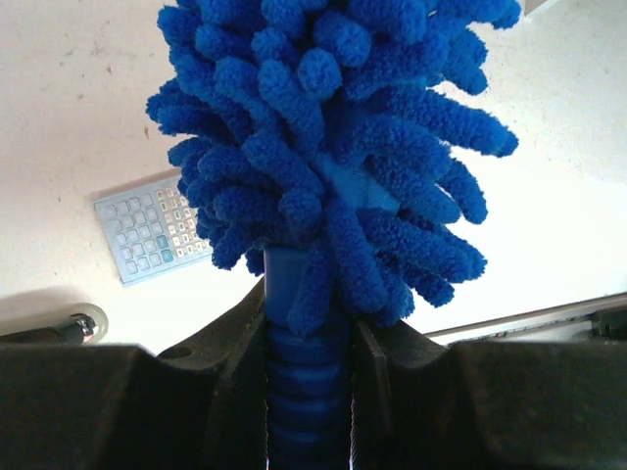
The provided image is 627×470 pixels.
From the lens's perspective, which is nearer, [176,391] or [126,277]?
[176,391]

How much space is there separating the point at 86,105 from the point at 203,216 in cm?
30.6

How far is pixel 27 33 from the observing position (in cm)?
33.0

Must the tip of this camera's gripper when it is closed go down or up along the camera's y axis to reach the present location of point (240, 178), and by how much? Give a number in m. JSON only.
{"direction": "up", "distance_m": 0.031}

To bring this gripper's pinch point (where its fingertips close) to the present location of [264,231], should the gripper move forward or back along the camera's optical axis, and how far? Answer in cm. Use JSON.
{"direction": "back", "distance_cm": 5.3}

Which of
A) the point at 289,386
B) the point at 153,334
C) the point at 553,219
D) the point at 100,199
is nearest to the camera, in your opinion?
the point at 289,386

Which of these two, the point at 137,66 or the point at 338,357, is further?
the point at 137,66

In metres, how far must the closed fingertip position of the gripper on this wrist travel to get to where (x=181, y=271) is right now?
0.242

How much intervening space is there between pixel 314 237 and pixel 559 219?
426 mm

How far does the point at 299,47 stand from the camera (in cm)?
8.3

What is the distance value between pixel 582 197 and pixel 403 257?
0.436m

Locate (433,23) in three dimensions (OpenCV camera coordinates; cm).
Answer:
(2.5, -4.4, 7.9)

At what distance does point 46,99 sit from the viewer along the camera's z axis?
0.334 meters

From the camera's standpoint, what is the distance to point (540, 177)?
41.3 cm

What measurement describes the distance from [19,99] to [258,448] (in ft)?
1.254

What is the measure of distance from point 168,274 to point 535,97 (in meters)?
0.419

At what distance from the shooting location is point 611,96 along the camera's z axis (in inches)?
16.68

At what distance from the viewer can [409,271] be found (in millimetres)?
94

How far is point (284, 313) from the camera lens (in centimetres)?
9.6

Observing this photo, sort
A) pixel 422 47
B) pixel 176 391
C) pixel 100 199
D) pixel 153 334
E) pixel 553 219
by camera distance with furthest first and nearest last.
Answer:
pixel 553 219
pixel 153 334
pixel 100 199
pixel 422 47
pixel 176 391

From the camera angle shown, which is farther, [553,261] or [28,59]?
[553,261]

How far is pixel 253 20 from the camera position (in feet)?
0.275

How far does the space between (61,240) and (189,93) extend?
320mm

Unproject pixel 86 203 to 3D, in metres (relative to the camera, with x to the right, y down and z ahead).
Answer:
(-0.204, -0.028, 0.343)

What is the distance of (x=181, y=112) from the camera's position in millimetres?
93

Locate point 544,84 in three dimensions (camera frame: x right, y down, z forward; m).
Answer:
(0.248, -0.161, 0.410)

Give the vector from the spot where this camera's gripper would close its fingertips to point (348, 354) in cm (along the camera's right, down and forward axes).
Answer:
(1.1, 1.3, -5.0)
